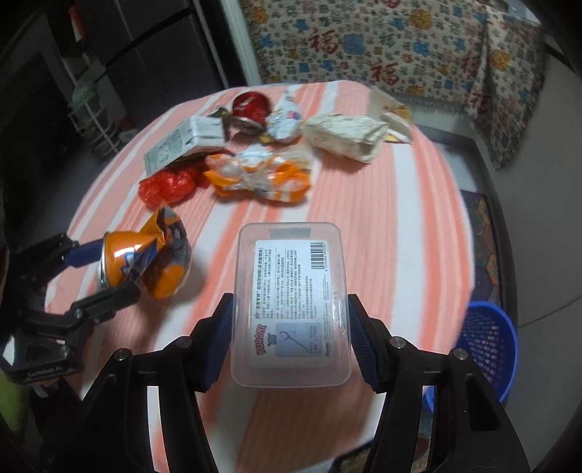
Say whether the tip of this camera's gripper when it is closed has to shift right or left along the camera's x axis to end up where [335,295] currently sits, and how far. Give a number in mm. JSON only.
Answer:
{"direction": "right", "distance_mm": 20}

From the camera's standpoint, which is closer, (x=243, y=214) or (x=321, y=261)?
(x=321, y=261)

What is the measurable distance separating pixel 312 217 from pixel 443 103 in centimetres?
95.9

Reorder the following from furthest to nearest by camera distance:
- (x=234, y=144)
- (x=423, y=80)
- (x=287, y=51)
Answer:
1. (x=287, y=51)
2. (x=423, y=80)
3. (x=234, y=144)

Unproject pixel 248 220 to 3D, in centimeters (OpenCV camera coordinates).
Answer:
(-4.0, -2.0, 22.1)

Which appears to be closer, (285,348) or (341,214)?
(285,348)

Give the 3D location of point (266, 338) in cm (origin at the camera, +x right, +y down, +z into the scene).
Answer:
(-1.0, 4.3, 9.2)

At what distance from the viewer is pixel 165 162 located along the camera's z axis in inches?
8.87

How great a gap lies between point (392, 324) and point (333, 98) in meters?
0.351

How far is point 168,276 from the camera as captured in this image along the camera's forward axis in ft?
0.419

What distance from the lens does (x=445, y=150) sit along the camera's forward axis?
2.762ft

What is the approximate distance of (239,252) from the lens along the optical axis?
4.42 inches

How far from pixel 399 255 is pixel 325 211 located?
8.1cm

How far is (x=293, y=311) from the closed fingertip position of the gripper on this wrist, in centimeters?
3.3

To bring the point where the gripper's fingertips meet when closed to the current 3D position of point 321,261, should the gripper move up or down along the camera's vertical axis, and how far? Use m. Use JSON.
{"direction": "up", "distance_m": 0.026}

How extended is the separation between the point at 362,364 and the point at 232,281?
13.9 cm

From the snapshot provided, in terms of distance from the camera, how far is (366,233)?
0.626 ft

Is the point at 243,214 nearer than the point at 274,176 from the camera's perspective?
No

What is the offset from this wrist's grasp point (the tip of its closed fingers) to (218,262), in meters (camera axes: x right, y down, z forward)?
(-0.068, -0.016, 0.073)

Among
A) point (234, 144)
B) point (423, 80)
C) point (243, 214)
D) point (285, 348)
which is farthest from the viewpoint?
point (423, 80)

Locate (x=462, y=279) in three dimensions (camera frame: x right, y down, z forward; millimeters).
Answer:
(151, 34, 151)

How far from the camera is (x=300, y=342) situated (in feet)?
0.295

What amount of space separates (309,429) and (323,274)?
0.122 m

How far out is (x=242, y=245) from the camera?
114 mm

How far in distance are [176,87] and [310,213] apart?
1.190 metres

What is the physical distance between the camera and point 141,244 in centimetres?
11.2

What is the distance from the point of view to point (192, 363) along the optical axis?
0.210ft
